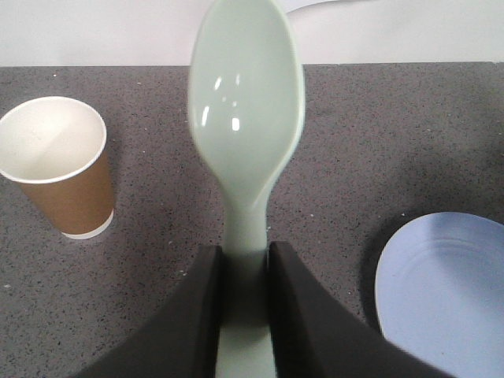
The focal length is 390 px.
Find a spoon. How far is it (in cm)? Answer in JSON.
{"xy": [246, 103], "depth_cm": 13.3}
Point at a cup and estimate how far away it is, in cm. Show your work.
Location: (59, 165)
Edges: (46, 96), (63, 235)
Apparent size = √((63 − 46)² + (235 − 96)²) = 140 px
Actual size ≈ 13.5 cm
Depth = focal length × actual size / apparent size = 390 × 13.5 / 140 = 37.6 cm
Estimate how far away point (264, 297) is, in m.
0.112
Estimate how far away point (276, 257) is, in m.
0.107
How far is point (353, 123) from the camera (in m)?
0.545
